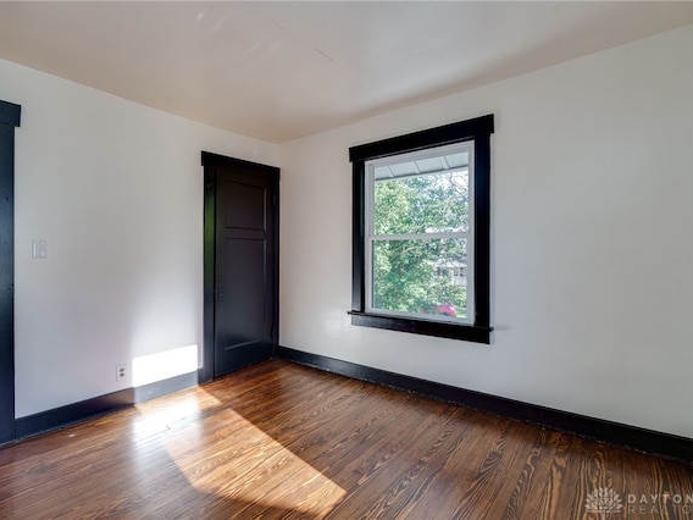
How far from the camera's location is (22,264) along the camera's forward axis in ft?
7.81

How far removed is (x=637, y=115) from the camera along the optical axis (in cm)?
234

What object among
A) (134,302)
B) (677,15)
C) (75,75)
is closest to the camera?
(677,15)

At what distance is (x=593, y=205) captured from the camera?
97.5 inches

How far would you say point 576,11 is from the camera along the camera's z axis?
6.58ft

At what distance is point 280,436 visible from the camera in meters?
2.49

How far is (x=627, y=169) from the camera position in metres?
2.37

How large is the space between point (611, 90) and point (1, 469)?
4.44m

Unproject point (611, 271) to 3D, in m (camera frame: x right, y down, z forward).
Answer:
(1.73, 0.08, 2.43)

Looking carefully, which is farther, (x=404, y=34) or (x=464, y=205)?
(x=464, y=205)

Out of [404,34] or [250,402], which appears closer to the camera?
[404,34]

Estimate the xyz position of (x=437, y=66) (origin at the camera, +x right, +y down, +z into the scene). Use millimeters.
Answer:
(635, -1363, 2563)

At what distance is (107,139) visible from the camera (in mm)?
2818

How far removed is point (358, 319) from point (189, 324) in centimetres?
165

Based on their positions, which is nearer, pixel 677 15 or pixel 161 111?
pixel 677 15

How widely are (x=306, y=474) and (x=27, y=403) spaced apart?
2.03 meters

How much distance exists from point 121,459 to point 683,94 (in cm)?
406

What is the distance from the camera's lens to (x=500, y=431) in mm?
2606

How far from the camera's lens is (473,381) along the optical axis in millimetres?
2973

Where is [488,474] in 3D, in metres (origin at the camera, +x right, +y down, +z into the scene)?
(0.81, 1.23, 2.11)

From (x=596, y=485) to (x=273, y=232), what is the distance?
138 inches

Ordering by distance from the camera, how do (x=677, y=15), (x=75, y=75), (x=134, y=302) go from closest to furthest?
(x=677, y=15) < (x=75, y=75) < (x=134, y=302)

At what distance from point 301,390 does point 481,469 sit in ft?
5.57
